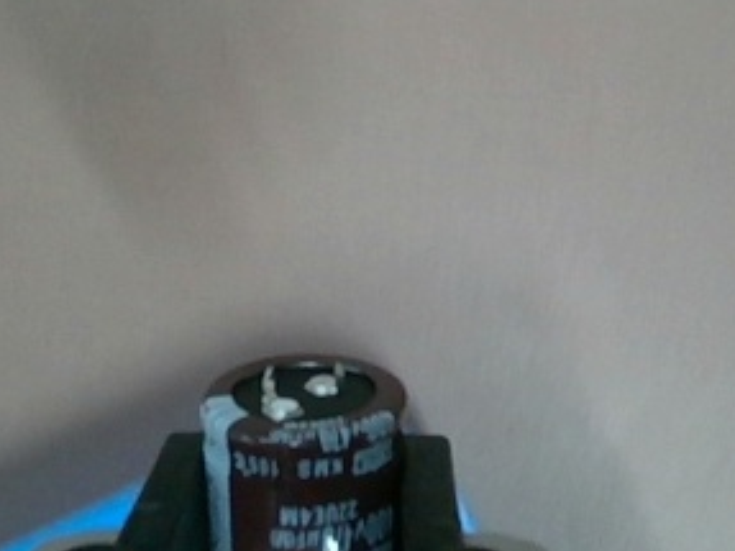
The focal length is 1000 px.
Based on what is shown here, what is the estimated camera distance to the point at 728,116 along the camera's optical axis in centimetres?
26.5

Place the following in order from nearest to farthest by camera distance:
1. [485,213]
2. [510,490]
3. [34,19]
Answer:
[34,19]
[485,213]
[510,490]

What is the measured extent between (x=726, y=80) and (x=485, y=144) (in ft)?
0.22

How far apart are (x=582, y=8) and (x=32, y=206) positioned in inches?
6.09

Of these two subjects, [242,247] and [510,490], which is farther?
[510,490]

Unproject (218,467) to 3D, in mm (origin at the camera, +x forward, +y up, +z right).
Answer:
(146, -27, -21)

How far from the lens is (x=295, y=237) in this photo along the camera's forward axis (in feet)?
0.88

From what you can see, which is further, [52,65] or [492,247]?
[492,247]

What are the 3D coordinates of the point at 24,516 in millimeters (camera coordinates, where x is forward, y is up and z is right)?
(288, -67, -96)

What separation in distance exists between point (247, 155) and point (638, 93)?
0.348 feet

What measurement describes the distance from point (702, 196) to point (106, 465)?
181 mm

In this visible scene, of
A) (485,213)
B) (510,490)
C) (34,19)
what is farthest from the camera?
(510,490)

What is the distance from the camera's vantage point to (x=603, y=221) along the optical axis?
0.892ft

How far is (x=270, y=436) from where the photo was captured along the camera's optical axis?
0.14m

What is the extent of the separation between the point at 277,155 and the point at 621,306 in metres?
0.10

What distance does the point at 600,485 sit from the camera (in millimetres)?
294

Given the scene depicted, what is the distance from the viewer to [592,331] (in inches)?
11.05

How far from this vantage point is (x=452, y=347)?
11.01 inches

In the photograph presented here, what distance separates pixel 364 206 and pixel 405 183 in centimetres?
1.3

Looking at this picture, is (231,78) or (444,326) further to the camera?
(444,326)

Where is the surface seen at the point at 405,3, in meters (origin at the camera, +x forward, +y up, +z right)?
(0.252, 0.071, 0.010)

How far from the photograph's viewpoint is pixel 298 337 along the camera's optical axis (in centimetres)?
27.7

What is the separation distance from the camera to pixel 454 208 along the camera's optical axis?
0.881 ft
